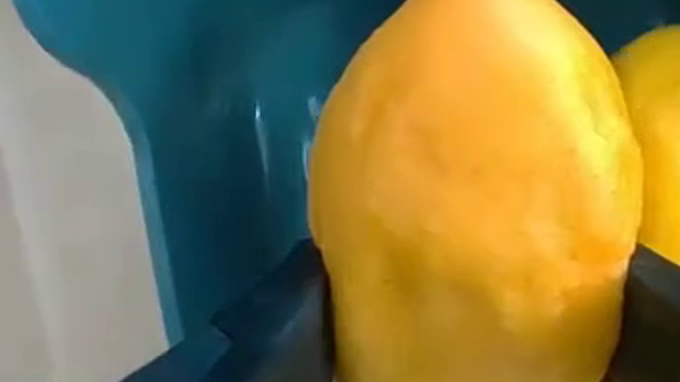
Estimate the camera's range to the point at (613, 211). Measure in metres. Return JSON.
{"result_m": 0.085}
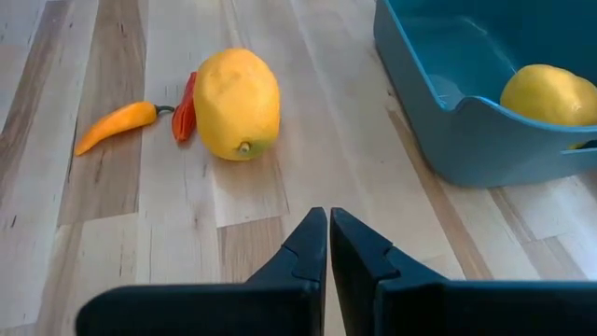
Estimate the camera's range to the point at (363, 311). Measure in metres. Return JSON.
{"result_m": 0.069}
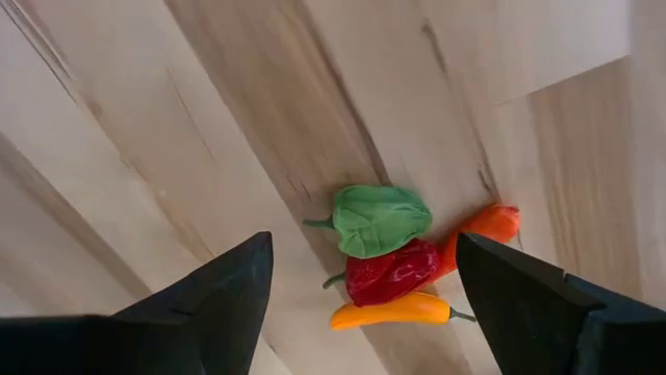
Estimate the camera's range to the point at (85, 288). Measure in metres. Return JSON.
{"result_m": 0.169}
